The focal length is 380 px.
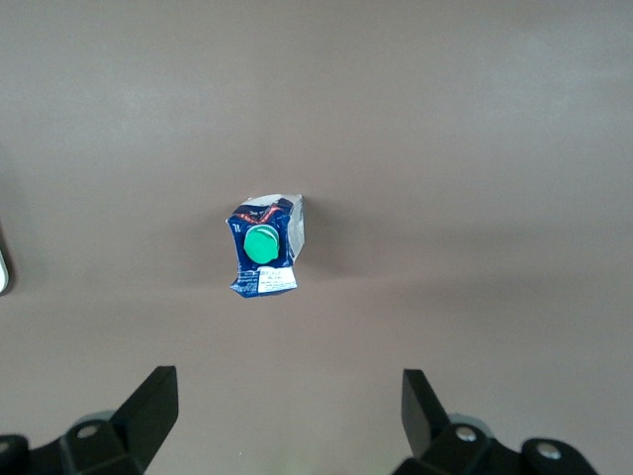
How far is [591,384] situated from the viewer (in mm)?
598

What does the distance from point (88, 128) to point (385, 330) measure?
0.50m

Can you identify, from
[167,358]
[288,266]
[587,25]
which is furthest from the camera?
[167,358]

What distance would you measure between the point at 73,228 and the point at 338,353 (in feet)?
1.40

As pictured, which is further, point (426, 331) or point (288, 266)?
point (426, 331)

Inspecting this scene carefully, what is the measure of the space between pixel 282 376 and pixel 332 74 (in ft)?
1.46

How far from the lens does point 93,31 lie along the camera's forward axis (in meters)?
0.48

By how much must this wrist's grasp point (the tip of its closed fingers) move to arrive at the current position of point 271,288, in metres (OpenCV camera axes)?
(-0.033, -0.014, 0.192)

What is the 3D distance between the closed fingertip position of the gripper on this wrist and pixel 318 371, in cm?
45.2

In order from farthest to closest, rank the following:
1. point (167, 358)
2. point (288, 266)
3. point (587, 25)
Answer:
point (167, 358)
point (587, 25)
point (288, 266)

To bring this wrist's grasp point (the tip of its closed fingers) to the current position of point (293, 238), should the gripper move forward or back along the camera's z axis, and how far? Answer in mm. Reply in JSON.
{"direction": "forward", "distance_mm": 229}

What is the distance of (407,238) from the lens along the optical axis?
544 millimetres

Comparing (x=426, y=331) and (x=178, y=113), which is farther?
(x=426, y=331)

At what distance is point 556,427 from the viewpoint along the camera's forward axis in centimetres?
61.7

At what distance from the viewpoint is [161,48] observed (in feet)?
1.60

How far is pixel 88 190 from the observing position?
52.8 cm

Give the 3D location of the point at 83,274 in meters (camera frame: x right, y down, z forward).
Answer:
(-0.344, 0.052, 0.555)

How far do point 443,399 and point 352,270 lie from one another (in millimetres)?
261

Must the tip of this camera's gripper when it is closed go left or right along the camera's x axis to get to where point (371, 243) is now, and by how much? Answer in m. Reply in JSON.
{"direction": "right", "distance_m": 0.085}

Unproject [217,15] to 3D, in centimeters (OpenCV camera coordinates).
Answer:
(-12.8, -28.2, 47.8)

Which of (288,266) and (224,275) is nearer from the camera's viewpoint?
(288,266)

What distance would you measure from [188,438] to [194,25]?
61.5cm

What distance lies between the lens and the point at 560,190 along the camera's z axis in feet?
1.74

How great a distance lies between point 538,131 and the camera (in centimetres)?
51.1

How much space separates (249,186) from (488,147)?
328 mm

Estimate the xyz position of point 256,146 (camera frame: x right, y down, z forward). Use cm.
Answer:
(-8.4, -12.4, 51.5)

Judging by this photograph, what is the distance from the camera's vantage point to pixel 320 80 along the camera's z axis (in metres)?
0.50
